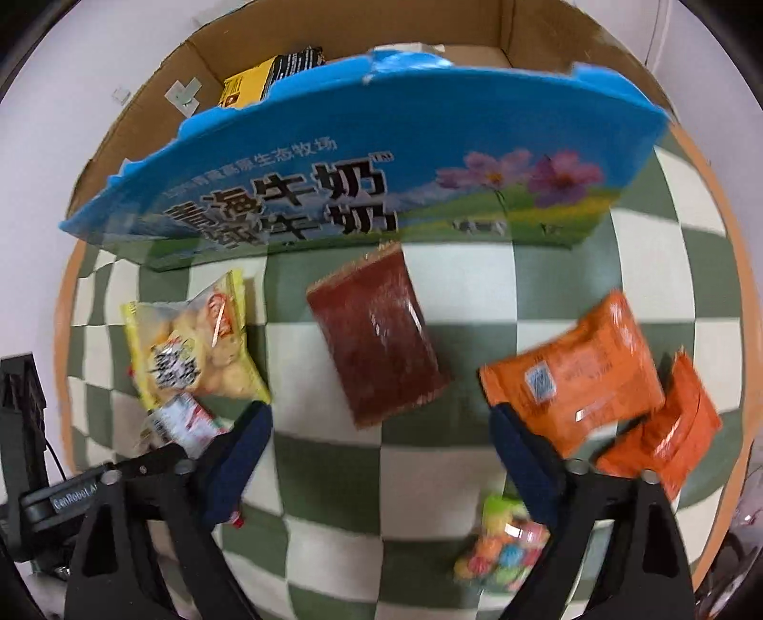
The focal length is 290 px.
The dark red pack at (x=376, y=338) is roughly 5.7cm across.
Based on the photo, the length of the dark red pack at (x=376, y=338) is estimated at 9.0cm.
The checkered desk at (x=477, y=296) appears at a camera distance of 16.0cm.
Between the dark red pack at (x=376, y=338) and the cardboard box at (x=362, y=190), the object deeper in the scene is the dark red pack.
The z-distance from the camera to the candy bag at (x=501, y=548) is 13.0cm.
